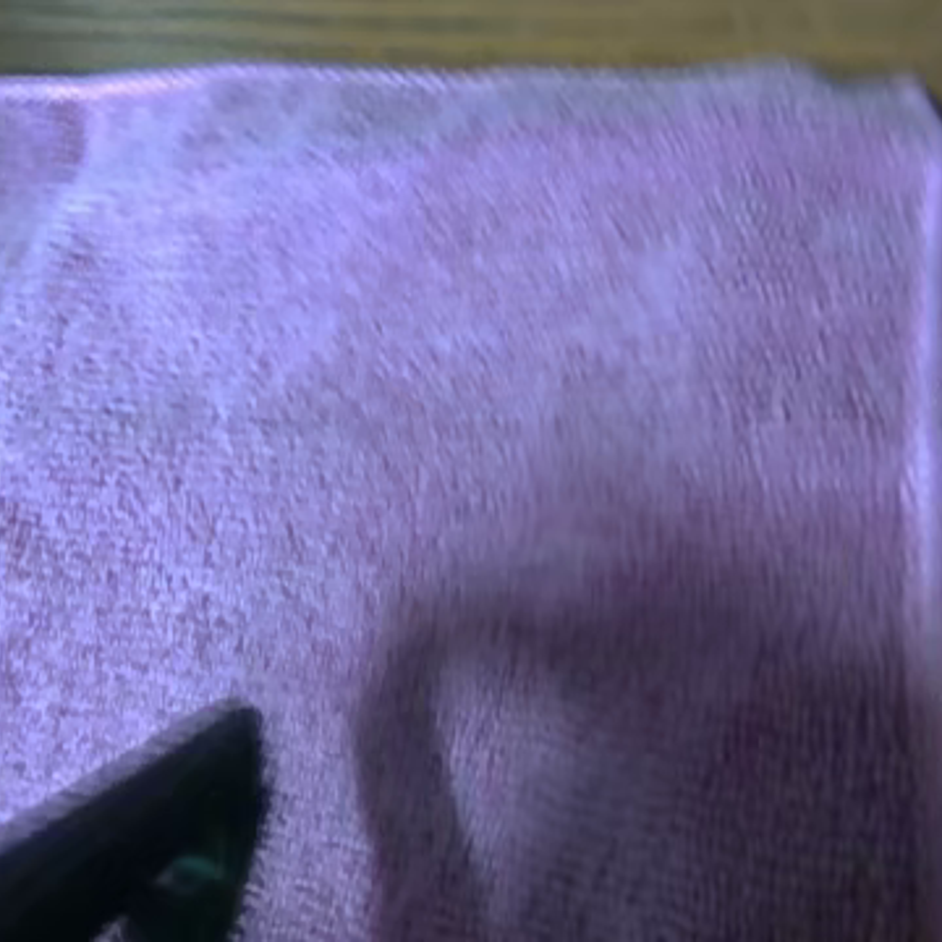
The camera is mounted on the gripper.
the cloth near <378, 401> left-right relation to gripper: left
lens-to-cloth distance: 12.7 centimeters
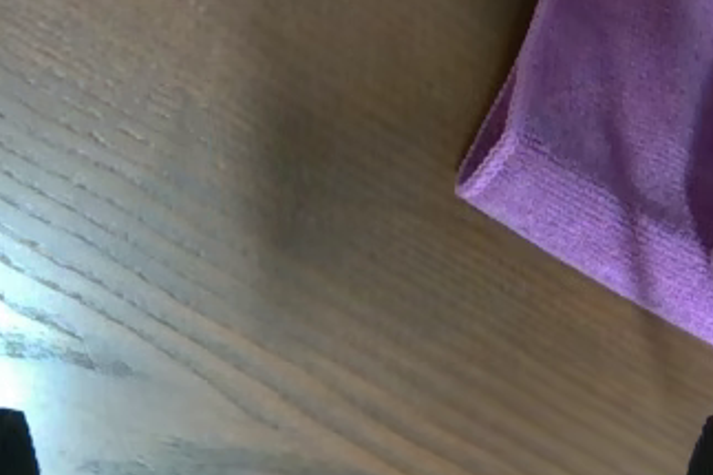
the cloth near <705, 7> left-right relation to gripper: right
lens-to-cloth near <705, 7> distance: 21.6 centimeters
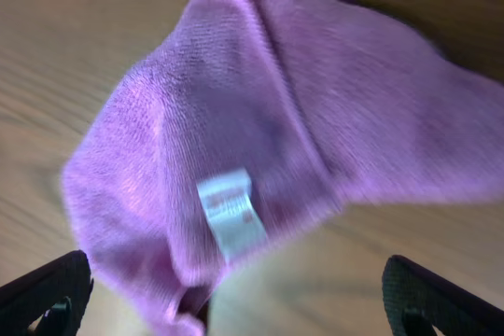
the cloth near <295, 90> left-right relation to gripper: right
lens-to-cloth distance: 15.5 centimeters
